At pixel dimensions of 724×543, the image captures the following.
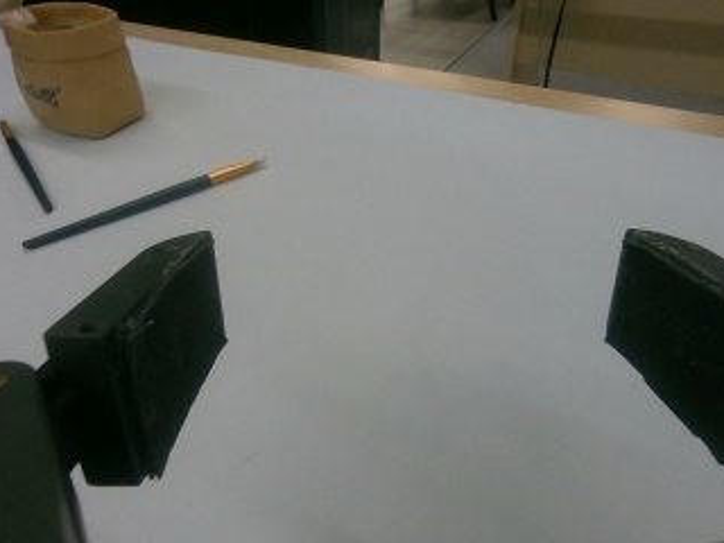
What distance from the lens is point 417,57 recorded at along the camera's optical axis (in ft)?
8.610

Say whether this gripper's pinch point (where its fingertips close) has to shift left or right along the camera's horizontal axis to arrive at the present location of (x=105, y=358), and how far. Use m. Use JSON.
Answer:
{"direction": "left", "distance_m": 0.047}

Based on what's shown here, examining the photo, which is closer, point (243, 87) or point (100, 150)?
point (100, 150)

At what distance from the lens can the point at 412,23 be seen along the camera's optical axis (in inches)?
122.74

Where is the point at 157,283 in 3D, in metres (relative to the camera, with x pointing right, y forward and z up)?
(-0.032, 0.079, -0.002)

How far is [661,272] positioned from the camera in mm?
82

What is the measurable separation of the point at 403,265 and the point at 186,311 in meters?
0.185

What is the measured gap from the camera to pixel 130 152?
0.364m

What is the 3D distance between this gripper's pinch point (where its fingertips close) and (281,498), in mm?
102

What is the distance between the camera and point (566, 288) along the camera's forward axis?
244 millimetres

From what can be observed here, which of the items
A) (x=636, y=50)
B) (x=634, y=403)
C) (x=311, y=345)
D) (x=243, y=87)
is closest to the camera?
(x=634, y=403)

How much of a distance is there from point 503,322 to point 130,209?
0.746 feet

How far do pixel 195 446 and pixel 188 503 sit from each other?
0.022 m

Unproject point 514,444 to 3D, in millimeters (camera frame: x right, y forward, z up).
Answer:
(57, 182, -65)

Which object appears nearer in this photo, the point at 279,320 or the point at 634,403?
the point at 634,403

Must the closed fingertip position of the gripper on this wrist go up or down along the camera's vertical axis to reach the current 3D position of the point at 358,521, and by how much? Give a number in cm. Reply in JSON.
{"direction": "down", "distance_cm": 7.7}

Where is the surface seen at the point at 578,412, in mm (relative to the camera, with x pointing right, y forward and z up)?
(85, 190, -56)

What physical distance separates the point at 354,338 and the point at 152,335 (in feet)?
0.508

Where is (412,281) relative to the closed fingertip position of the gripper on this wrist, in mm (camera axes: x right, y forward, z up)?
(13, 140, 1)

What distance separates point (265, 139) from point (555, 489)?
0.306 meters

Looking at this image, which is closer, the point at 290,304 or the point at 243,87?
the point at 290,304

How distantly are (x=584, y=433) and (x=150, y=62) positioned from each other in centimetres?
52.1

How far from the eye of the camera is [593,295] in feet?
0.788

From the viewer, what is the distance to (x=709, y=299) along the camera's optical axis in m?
0.073

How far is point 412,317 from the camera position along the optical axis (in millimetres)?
233

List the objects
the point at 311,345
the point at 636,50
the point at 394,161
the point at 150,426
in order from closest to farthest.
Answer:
the point at 150,426 → the point at 311,345 → the point at 394,161 → the point at 636,50

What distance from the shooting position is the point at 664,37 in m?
1.295
